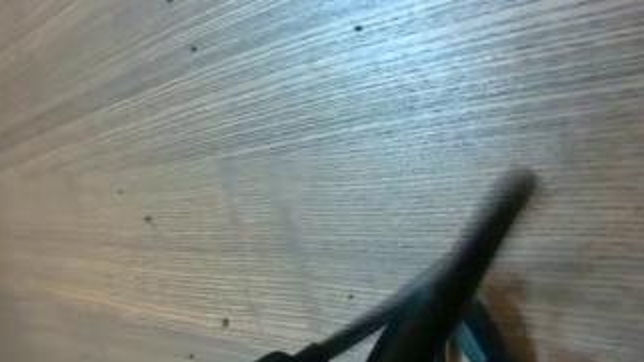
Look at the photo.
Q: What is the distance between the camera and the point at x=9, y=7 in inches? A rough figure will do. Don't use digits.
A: Eighteen inches
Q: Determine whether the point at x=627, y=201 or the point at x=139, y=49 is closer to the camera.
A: The point at x=627, y=201
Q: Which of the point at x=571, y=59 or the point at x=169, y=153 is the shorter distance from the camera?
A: The point at x=571, y=59
